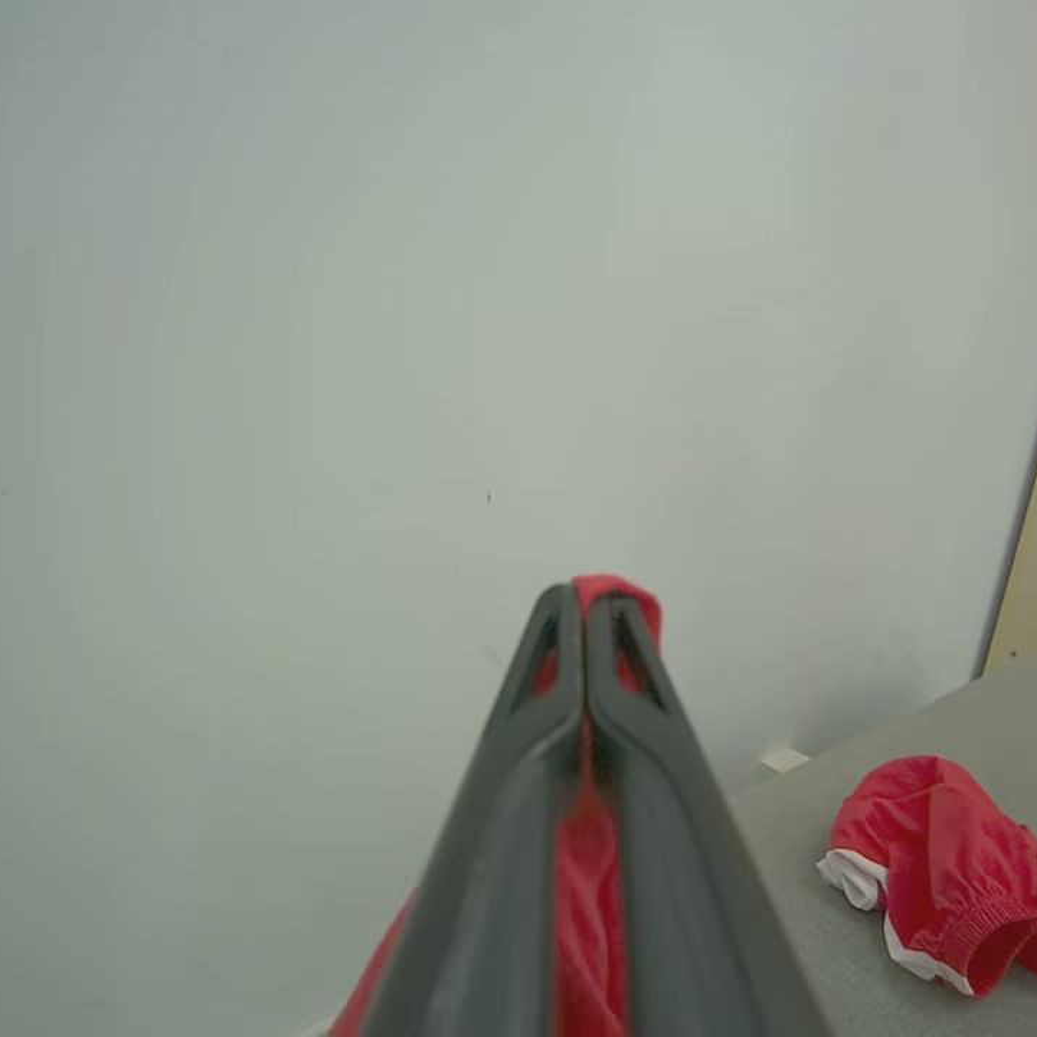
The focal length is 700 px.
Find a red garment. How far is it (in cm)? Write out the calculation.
Location: (991, 898)
Edges: (903, 964), (1016, 822)
Size in pixels = sqrt((1016 - 903)**2 + (964 - 822)**2) = 181 px
True size ~ 12.3 cm
Distance = focal length * true size / size in pixels = 700 * 12.3 / 181 = 47.6 cm
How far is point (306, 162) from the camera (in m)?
0.491
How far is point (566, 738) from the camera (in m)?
0.081
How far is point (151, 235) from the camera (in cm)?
44.5
